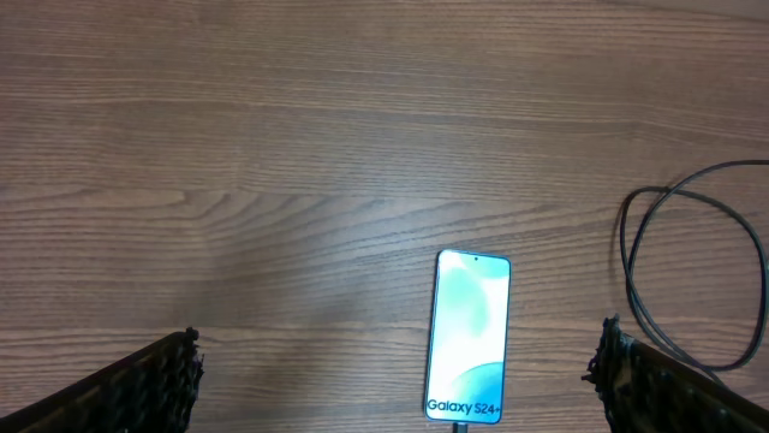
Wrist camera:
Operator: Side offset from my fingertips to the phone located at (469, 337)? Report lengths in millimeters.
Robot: 81 to the right
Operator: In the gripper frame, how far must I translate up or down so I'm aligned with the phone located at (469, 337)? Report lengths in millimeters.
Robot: 196 down
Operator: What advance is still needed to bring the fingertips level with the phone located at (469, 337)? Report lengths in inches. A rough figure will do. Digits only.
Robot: 8
